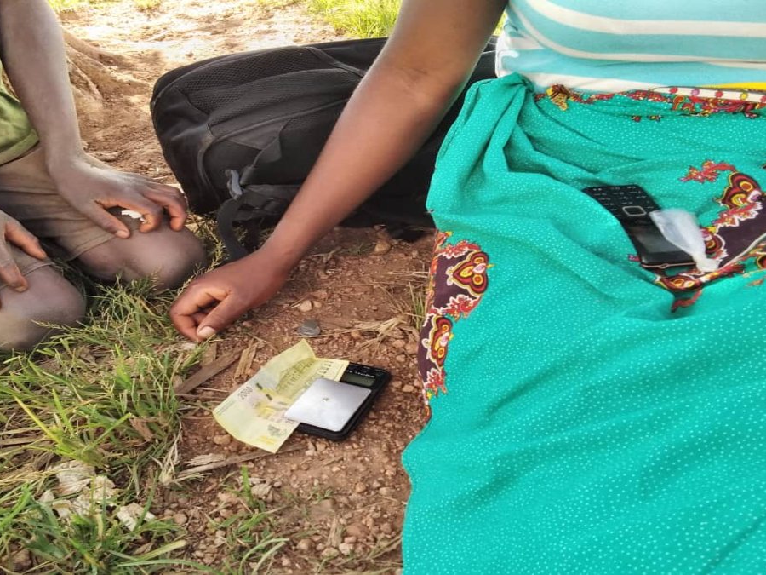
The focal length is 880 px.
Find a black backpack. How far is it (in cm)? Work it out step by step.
Position in the image: (277, 133)
Opposite edges: (154, 127), (439, 142)
Size in the image = √((439 − 154)² + (142 − 127)²) = 285 px
Real size ≈ 38.1 cm
Depth = focal length × real size / size in the image = 880 × 38.1 / 285 = 117.6 cm
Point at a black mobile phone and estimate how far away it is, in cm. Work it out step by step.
Position in the image: (639, 224)
Opposite edges: (606, 185), (675, 265)
Size in the image = √((675 − 606)² + (265 − 185)²) = 106 px
Real size ≈ 9.0 cm
Depth = focal length × real size / size in the image = 880 × 9.0 / 106 = 74.7 cm
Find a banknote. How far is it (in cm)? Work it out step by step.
Position in the image: (274, 396)
Opposite edges: (230, 434), (343, 359)
Size in the image = √((343 − 230)² + (434 − 359)²) = 136 px
Real size ≈ 15.1 cm
Depth = focal length × real size / size in the image = 880 × 15.1 / 136 = 97.7 cm
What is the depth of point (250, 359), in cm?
105.9
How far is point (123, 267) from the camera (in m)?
1.165
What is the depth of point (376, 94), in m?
0.942
